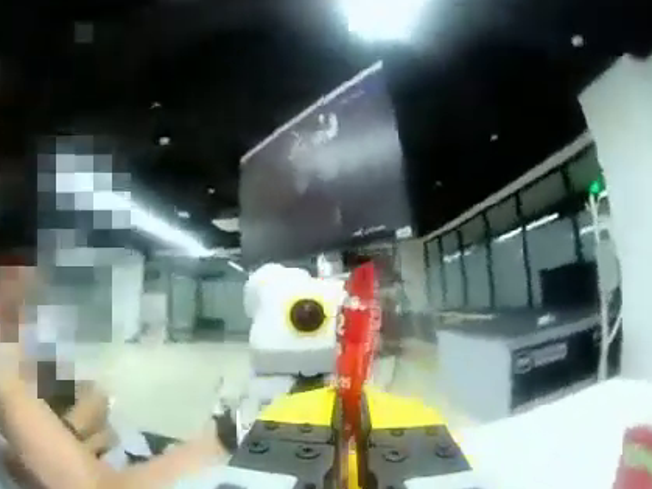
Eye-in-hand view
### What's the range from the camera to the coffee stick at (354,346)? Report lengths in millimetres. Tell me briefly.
Seen from the camera, the coffee stick at (354,346) lies at a depth of 105mm.

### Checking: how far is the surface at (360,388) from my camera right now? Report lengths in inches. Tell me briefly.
The surface at (360,388) is at a depth of 4.3in.

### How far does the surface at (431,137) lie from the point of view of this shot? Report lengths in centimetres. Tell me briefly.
Relative to the camera, the surface at (431,137) sits at a depth of 283.4cm.

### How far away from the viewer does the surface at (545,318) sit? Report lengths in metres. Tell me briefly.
Looking through the camera, the surface at (545,318) is about 2.071m away.

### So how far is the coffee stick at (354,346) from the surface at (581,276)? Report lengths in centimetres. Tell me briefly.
Measured point to point, the coffee stick at (354,346) and the surface at (581,276) are 346.5cm apart.

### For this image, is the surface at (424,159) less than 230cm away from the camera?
No.

